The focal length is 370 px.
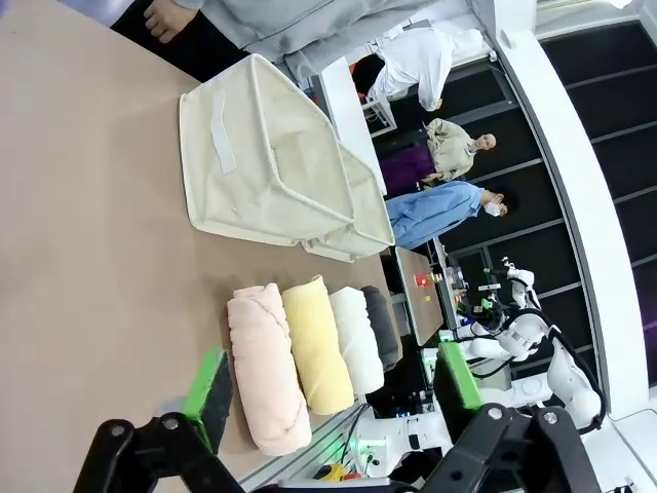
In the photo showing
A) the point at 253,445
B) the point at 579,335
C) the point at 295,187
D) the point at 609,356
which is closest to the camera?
the point at 253,445

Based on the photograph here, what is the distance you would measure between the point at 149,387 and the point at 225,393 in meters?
0.258

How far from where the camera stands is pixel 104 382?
279 millimetres

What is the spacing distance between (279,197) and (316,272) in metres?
0.348

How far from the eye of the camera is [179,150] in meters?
0.472

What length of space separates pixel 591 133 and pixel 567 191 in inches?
36.71

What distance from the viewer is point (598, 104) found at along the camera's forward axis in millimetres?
3722

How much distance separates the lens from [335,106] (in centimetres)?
140.0

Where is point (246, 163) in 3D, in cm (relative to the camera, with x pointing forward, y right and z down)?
(42.9, -9.6, -10.6)

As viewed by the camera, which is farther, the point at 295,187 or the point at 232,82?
the point at 295,187

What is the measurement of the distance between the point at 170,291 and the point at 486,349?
1.964 m

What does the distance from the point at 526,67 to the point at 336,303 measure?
5107mm

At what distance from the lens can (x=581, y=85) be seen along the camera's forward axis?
382.0 cm

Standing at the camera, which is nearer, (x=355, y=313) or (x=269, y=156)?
(x=269, y=156)

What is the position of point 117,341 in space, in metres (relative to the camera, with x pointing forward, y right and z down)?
(0.308, -0.199, 0.084)

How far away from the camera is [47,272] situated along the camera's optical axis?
258 mm

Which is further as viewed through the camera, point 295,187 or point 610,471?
point 610,471

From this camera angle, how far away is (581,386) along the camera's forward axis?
0.808 metres

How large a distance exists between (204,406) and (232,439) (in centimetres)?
35.7

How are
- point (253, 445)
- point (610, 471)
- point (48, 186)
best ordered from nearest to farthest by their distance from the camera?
point (48, 186) < point (253, 445) < point (610, 471)

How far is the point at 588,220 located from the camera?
3.695m

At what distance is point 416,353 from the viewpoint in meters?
2.041

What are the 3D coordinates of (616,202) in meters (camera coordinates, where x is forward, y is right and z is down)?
(3.574, 3.546, -0.610)
